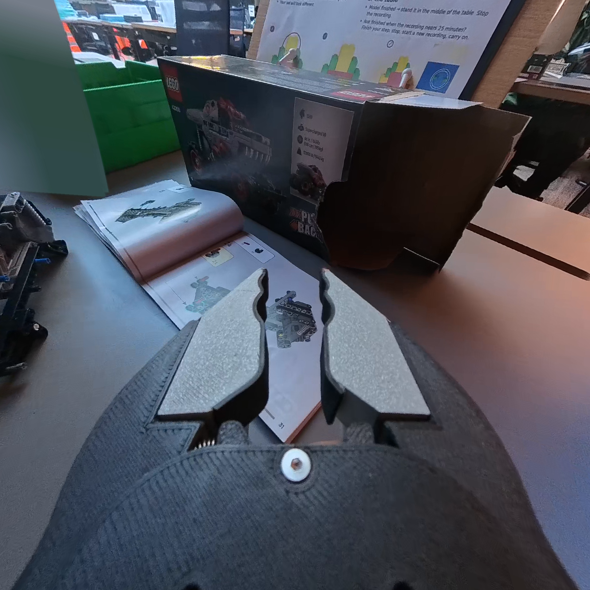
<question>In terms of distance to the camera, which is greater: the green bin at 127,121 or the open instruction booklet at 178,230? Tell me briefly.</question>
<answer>The green bin is the farther one.</answer>
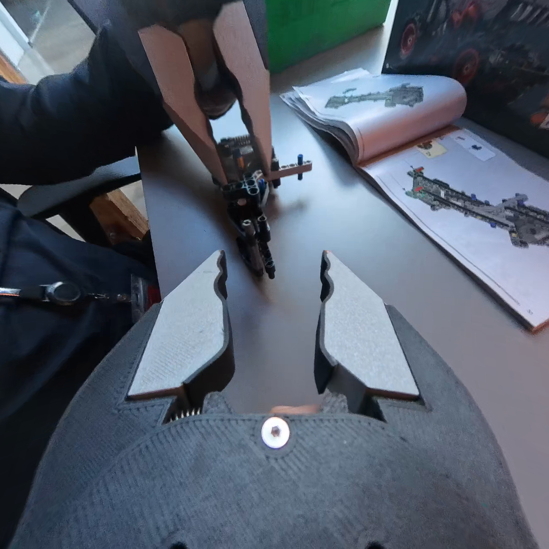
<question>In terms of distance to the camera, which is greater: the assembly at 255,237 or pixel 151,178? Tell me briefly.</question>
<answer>Pixel 151,178 is the farther one.</answer>
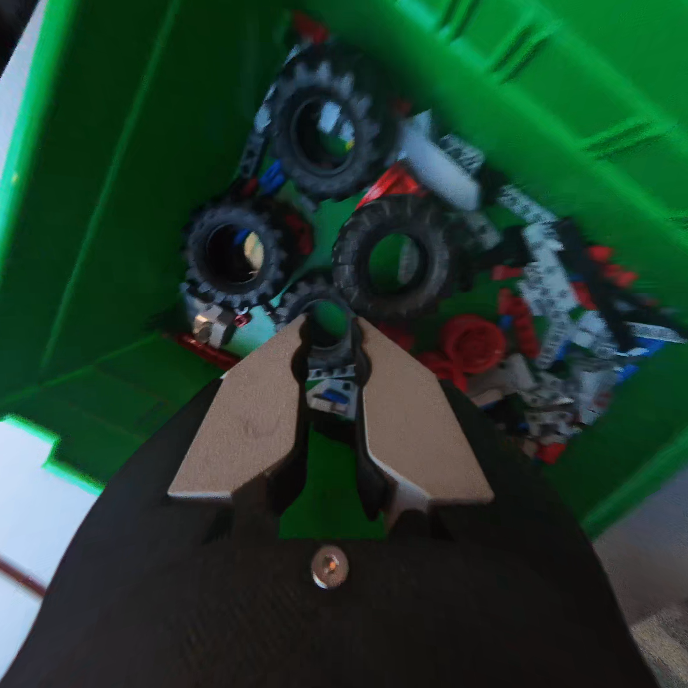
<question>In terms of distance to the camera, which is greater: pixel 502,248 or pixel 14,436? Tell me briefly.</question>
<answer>Pixel 14,436 is the farther one.</answer>
